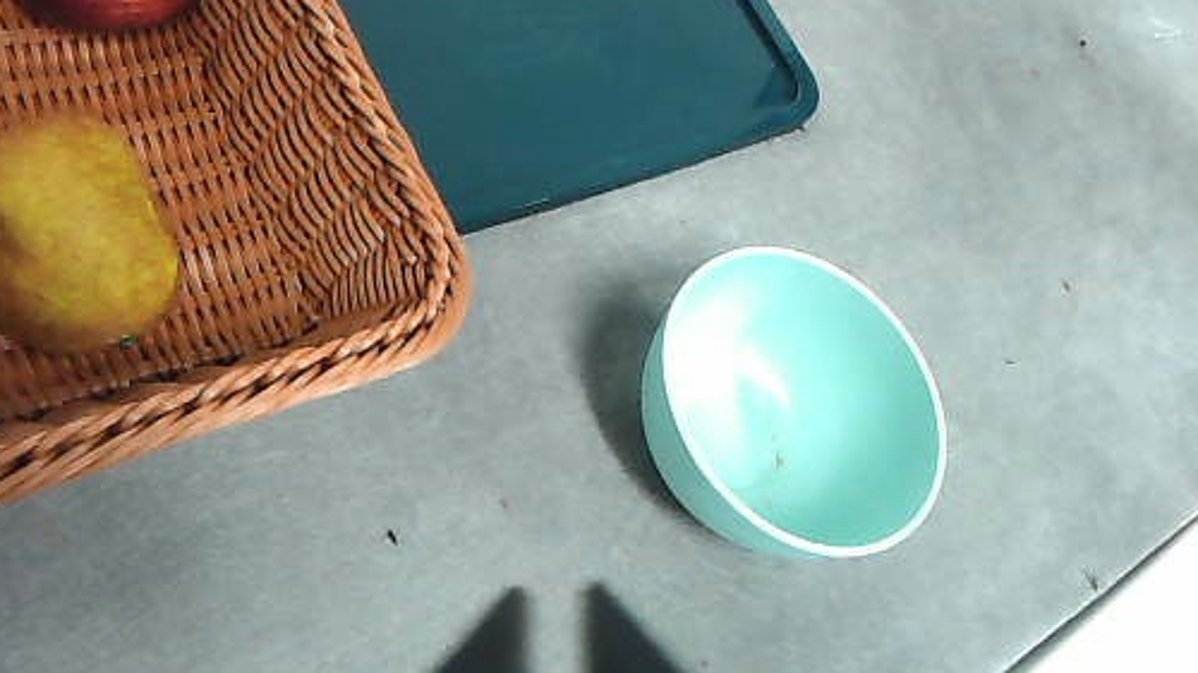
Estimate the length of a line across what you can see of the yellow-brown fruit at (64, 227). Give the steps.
Real span ≈ 6.7 cm
Edge pixels: (25, 126), (109, 345)
Apparent span = √((109 − 25)² + (345 − 126)²) = 235 px
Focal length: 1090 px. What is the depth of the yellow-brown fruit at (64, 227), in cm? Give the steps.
Distance = focal length × real span ÷ apparent span = 1090 × 6.7 ÷ 235 = 31.1 cm
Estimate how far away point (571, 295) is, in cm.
43.7
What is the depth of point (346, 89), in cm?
36.0
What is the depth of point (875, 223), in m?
0.529
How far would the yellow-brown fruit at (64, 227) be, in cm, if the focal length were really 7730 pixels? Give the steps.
Distance = focal length × real span ÷ apparent span = 7730 × 6.7 ÷ 235 = 220.4 cm
